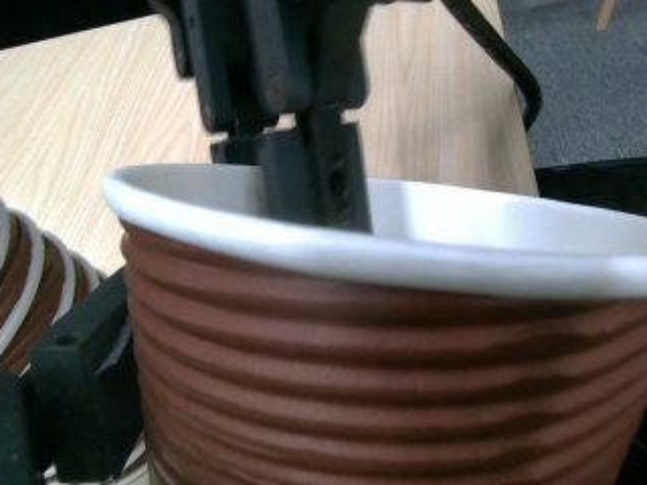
[request] How far from the camera would you say the spot at (x=352, y=37) is? Answer in a sentence.
[reply] The depth is 8.3 cm.
[request] Estimate how far the spot at (x=322, y=95) lies from the spot at (x=350, y=126) in the physical scene. Tell me briefly.
[reply] 1.2 cm or so.
[request] Compute the depth of the spot at (x=11, y=182) in camera coordinates. Answer in a sentence.
[reply] It's about 36.7 cm away.
[request] Say the depth of the spot at (x=350, y=126). Tell me briefly.
[reply] Maybe 9.8 cm.
[request] Estimate the camera's range to the spot at (x=322, y=95). Tell me briefly.
[reply] Looks like 8.8 cm.
[request] Tell me the distance from the camera to the spot at (x=182, y=51). Tell me briefly.
[reply] Roughly 12.9 cm.
[request] Depth ordering question: the spot at (x=39, y=209) in front of the spot at (x=120, y=429) relative to the camera? Reply YES or NO.
[reply] NO
